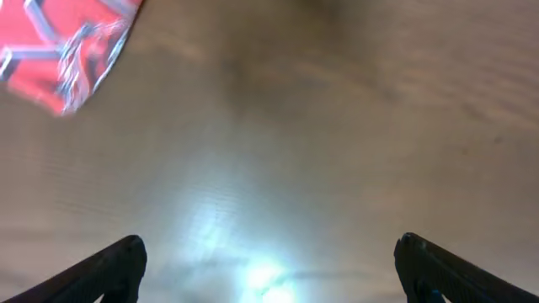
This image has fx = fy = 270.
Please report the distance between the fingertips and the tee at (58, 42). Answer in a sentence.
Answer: I estimate 0.25 m.
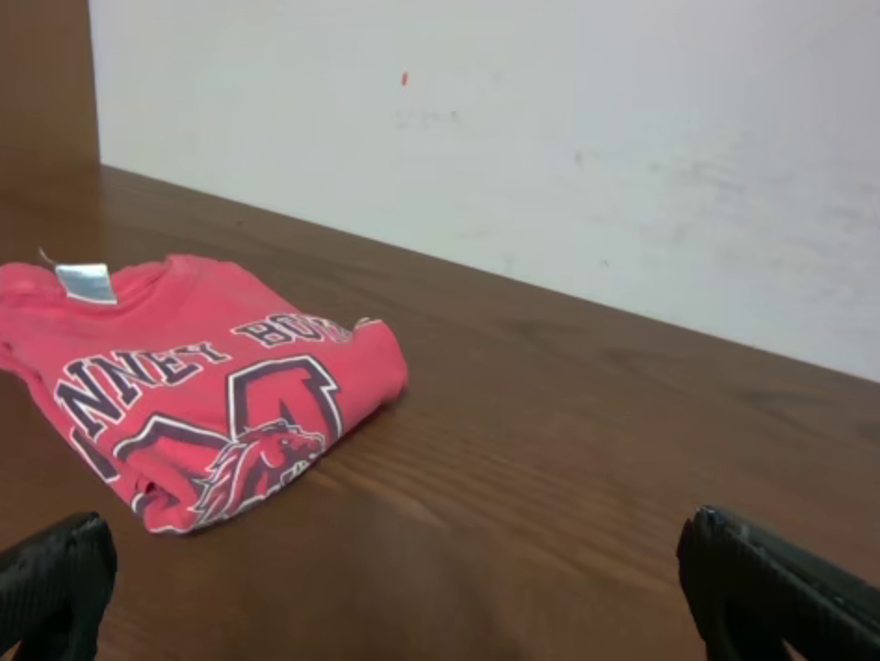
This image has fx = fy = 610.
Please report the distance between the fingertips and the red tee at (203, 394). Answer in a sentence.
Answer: I estimate 0.26 m.
